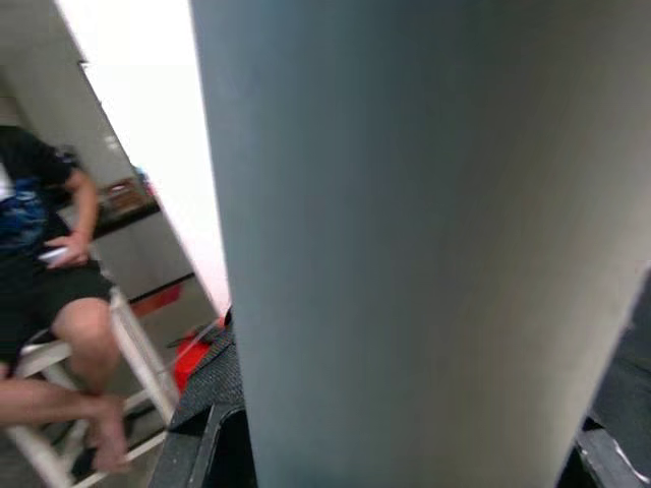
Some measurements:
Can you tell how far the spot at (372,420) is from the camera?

Around 2.2 inches.

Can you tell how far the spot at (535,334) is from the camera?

Around 1.9 inches.

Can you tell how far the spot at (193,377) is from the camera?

Around 3.1 inches.

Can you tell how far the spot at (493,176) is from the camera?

Around 1.7 inches.

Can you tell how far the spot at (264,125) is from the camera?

Around 1.8 inches.

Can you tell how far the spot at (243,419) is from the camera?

Around 2.7 inches.

